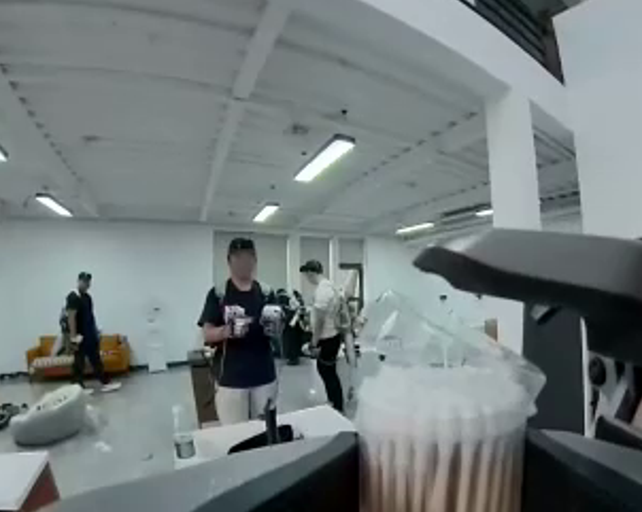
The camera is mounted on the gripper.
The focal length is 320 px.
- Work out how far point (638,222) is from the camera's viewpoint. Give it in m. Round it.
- about 1.6 m
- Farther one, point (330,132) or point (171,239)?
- point (171,239)
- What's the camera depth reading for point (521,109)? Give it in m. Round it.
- about 1.8 m
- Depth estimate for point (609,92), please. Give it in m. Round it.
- about 1.8 m
